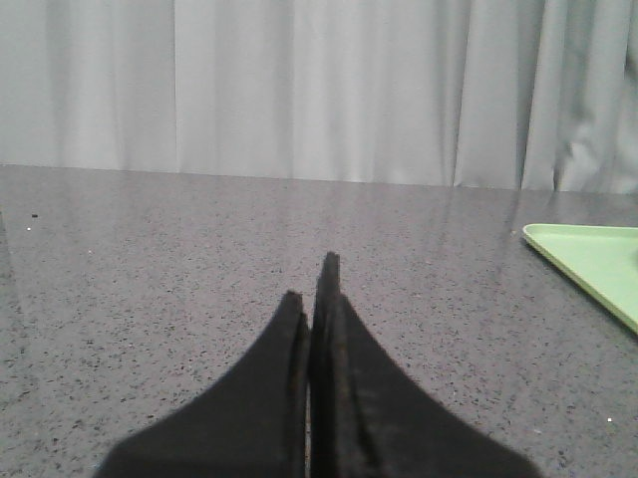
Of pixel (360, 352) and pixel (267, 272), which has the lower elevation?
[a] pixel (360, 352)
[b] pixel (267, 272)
b
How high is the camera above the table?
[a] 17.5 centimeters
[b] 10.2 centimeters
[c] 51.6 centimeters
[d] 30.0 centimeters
a
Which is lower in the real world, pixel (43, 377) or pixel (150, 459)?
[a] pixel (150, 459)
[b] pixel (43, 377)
b
